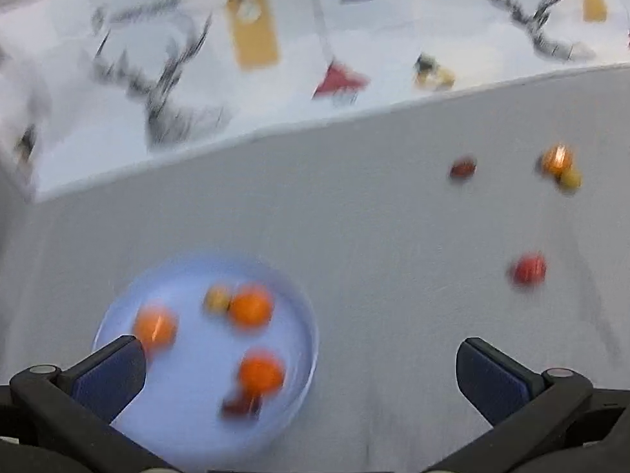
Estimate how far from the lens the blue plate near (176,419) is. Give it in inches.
14.5 inches
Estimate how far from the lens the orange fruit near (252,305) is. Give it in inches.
16.4 inches
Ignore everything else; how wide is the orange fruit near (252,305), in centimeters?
4.0 centimeters
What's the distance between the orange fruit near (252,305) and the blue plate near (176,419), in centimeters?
12.0 centimeters
